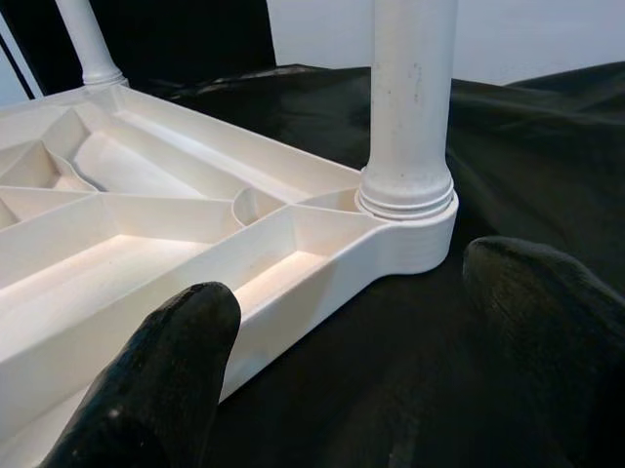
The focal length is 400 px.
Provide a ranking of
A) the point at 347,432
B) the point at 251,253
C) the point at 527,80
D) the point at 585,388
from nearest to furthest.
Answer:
the point at 585,388, the point at 347,432, the point at 251,253, the point at 527,80

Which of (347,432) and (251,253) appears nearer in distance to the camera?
(347,432)

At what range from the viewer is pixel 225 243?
18.4cm

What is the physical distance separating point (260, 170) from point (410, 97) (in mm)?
155

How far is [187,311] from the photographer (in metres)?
0.079

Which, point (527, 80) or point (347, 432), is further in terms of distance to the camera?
point (527, 80)

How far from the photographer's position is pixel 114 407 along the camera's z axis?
58 mm

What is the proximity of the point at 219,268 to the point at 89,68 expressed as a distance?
0.419 metres

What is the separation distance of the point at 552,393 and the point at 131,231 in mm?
232

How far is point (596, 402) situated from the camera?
0.061 metres

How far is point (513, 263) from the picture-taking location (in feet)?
0.267

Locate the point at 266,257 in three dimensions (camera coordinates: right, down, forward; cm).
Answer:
(-2.3, 1.5, 20.1)

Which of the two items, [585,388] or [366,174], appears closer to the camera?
[585,388]

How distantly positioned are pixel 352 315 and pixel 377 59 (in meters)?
0.112

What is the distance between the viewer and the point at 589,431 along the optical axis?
63mm

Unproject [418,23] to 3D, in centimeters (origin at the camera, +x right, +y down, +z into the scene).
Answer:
(3.9, -7.6, 14.5)

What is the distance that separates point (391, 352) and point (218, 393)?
4.03 inches

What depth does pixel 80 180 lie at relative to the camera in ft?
0.962

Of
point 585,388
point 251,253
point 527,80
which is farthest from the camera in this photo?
point 527,80

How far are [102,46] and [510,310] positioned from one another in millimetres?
544

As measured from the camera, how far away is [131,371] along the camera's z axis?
2.50 inches

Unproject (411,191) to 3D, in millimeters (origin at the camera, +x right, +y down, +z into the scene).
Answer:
(46, -17, 182)

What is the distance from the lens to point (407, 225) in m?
0.184
